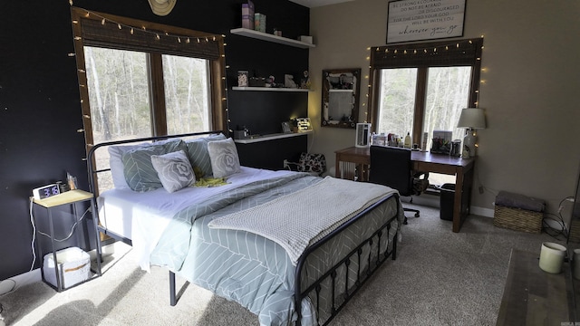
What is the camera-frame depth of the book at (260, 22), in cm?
419.9
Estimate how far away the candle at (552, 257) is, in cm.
170.8
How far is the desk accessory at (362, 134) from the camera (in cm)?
473.0
